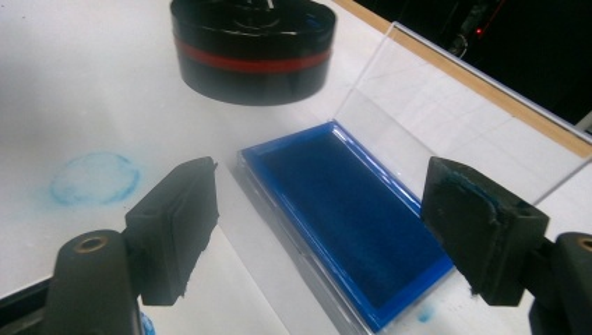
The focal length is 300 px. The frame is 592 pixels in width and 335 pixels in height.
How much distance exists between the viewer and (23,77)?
0.242 metres

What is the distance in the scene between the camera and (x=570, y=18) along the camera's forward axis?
50.03 inches

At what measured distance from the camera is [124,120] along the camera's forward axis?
22.8cm

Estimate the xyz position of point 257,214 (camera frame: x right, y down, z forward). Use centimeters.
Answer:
(-2.3, 2.9, 19.2)

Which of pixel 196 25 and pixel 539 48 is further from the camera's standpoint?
pixel 539 48

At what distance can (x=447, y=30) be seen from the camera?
60.43 inches

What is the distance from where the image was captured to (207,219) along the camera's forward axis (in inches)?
3.55

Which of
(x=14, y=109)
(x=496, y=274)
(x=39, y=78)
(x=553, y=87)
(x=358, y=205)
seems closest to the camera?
(x=496, y=274)

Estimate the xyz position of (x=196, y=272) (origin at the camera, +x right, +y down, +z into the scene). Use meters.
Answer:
(-0.052, 0.056, 0.161)

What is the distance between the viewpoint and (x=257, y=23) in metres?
0.100

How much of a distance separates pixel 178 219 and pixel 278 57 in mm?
50

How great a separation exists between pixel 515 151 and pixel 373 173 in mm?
170

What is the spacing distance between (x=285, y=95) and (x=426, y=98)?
0.161m

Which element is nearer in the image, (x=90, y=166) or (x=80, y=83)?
(x=90, y=166)

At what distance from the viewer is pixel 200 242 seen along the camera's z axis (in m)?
0.086

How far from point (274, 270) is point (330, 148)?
0.318 feet

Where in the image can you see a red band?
(253, 66)

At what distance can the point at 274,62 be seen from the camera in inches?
3.30
